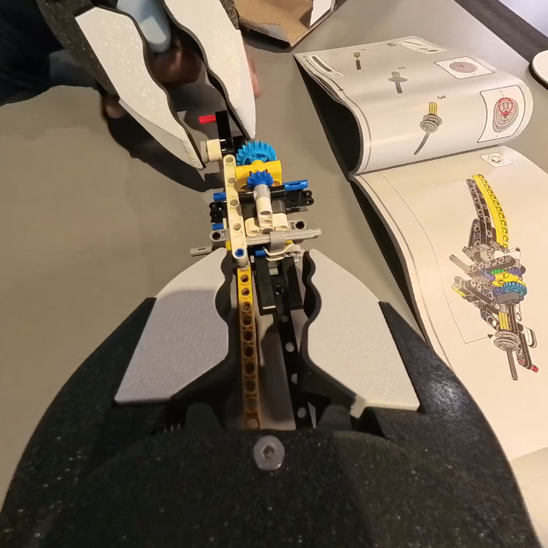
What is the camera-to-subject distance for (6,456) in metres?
0.134

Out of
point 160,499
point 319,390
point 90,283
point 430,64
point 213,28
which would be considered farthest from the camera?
point 430,64

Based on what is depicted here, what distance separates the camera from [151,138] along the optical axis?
8.48 inches

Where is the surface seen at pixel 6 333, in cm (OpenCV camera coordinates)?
(-16.1, 3.6, 15.6)

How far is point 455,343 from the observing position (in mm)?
159

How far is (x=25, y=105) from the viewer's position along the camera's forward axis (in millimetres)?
226

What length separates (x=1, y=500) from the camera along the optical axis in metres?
0.128

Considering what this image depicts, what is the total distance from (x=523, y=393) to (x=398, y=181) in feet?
0.484

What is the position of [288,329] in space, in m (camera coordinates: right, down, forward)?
(0.008, 0.031, 0.147)

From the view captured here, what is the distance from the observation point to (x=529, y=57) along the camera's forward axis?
26.5 centimetres

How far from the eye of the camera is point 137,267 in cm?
17.4

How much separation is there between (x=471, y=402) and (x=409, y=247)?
0.116m

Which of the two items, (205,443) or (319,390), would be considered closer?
(205,443)

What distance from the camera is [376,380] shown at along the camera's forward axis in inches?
2.70

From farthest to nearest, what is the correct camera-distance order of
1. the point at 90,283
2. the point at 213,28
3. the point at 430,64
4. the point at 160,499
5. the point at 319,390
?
the point at 430,64
the point at 90,283
the point at 213,28
the point at 319,390
the point at 160,499

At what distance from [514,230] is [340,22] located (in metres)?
0.281

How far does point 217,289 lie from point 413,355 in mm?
66

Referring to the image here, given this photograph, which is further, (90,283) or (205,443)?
(90,283)

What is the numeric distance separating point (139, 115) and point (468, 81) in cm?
22.9

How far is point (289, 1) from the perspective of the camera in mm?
291

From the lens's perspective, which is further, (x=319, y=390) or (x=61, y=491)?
(x=319, y=390)

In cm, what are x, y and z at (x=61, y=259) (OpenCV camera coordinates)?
(-14.4, -1.0, 17.5)

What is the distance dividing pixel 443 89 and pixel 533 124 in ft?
0.372
